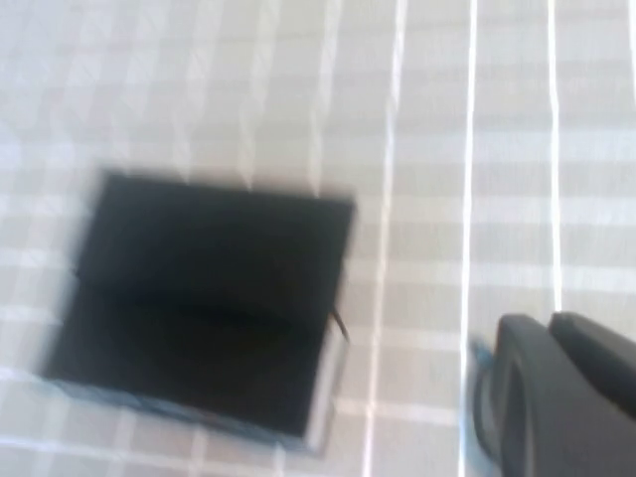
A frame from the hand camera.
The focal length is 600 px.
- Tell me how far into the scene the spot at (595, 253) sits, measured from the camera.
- approx. 0.344m
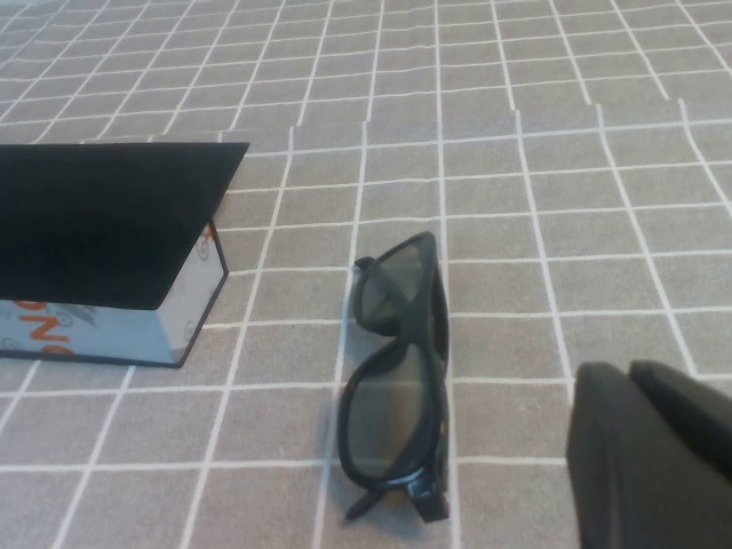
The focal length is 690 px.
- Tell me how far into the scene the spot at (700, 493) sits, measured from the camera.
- approx. 0.076m
